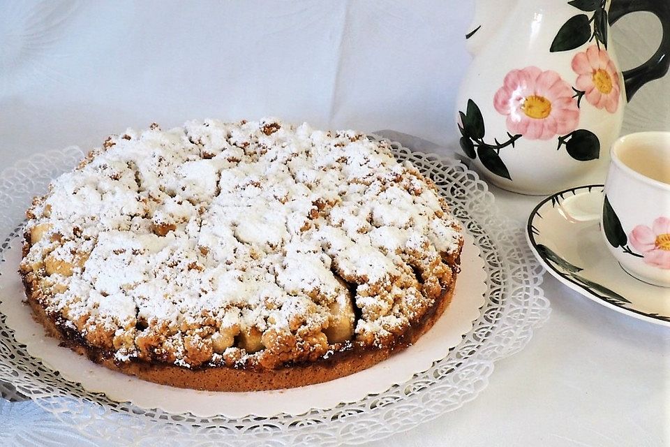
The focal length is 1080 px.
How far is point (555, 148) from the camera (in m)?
0.760
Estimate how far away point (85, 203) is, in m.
0.671
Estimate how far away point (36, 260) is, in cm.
64.0
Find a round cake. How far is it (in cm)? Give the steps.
Position in the image: (239, 255)
Edge pixels: (23, 258), (459, 251)
Size in the image = √((459 - 23)² + (258 - 251)²) = 436 px
Actual size ≈ 26.0 cm
Distance = focal length · actual size / size in the image = 1080 · 26.0 / 436 = 64.4 cm
